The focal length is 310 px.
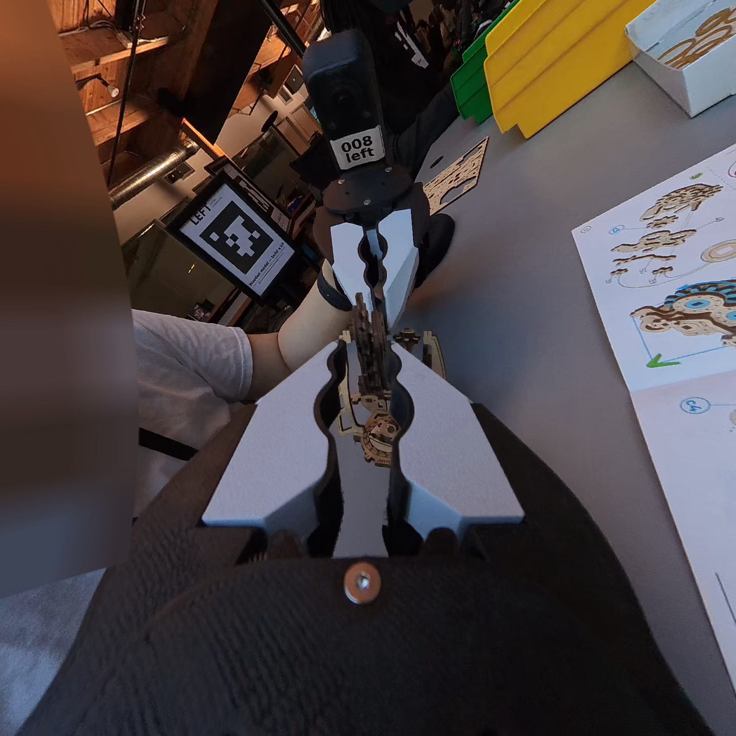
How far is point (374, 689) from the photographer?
40 mm

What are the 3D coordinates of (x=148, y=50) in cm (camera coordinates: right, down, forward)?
(-281.3, -406.6, 395.8)

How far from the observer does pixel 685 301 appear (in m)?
0.143

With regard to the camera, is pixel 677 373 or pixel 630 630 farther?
pixel 677 373

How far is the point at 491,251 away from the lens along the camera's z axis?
0.299 metres

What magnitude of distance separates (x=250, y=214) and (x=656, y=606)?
1.088 m

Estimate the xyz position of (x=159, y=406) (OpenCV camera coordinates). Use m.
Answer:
(-0.228, 0.042, 0.337)

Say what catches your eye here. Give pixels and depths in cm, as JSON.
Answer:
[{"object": "assembly", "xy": [370, 350], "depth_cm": 14.6}, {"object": "white box", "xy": [685, 71], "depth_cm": 20.1}, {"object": "punched-out wooden sheet", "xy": [458, 179], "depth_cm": 48.6}]

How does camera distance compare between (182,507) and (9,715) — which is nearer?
(182,507)

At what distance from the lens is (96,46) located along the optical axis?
10.607ft

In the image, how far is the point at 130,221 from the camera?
492.4 centimetres

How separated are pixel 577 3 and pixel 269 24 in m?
5.861

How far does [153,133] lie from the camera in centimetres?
491.7

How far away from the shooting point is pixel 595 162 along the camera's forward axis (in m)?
0.266

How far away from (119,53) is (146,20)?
2.478 ft

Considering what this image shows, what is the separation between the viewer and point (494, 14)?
75.6cm

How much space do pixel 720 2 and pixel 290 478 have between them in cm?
51.6

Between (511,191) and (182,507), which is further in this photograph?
(511,191)
